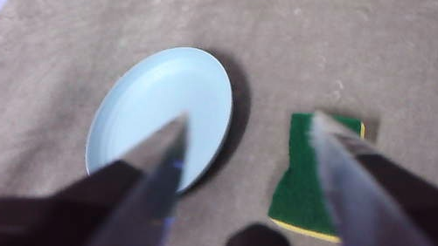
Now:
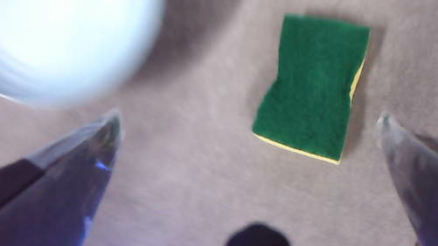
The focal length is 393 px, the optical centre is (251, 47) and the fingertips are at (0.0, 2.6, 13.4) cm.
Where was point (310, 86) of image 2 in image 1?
[315, 172]
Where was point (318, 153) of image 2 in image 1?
[323, 231]
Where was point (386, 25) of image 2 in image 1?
[380, 118]
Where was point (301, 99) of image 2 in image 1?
[307, 183]
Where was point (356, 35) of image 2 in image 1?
[351, 125]
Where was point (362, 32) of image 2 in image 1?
[355, 123]
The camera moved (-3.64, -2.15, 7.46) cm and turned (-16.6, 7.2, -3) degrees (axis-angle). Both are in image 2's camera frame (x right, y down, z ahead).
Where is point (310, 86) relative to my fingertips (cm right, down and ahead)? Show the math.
Match in image 1: (315, 172)
Lens distortion: small
Without the rotation = (315, 172) rotated by (16.6, -7.2, 3) degrees = (260, 55)
Shift in x = 260 - 310 = -50 px
Pixels from centre = 260 - 251 = 9 px
Depth = (focal length * move right - pixels from centre * move ahead) / shift = (393 * (-3.64) - 9 * 7.46) / (-50) = (-1430.52 - 67.14) / (-50) = -1497.66 / (-50) = 30.0 cm
Right of the camera = (x - centre x) * depth / focal length = (310 - 251) * 30.0 / 393 = 4.5 cm
Down from the camera = (y - centre y) * depth / focal length = (86 - 47) * 30.0 / 393 = 3.0 cm
Offset = (right, down, depth) - fingertips = (4.5, 3.0, 30.0) - (0.0, 2.6, 13.4) = (4.5, 0.4, 16.6) cm
Between the fingers? no
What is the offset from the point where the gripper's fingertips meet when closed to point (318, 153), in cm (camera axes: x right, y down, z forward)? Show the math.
Match in image 1: (323, 231)
Lens distortion: small
Without the rotation = (323, 231) rotated by (16.6, -7.2, 3) degrees = (263, 106)
Shift in x = 263 - 318 = -55 px
Pixels from centre = 263 - 251 = 12 px
Depth = (focal length * move right - pixels from centre * move ahead) / shift = (393 * (-3.64) - 12 * 7.46) / (-55) = (-1430.52 - 89.52) / (-55) = -1520.04 / (-55) = 27.6 cm
Right of the camera = (x - centre x) * depth / focal length = (318 - 251) * 27.6 / 393 = 4.7 cm
Down from the camera = (y - centre y) * depth / focal length = (153 - 47) * 27.6 / 393 = 7.4 cm
Offset = (right, down, depth) - fingertips = (4.7, 7.4, 27.6) - (0.0, 2.6, 13.4) = (4.7, 4.8, 14.2) cm
Between the fingers? no
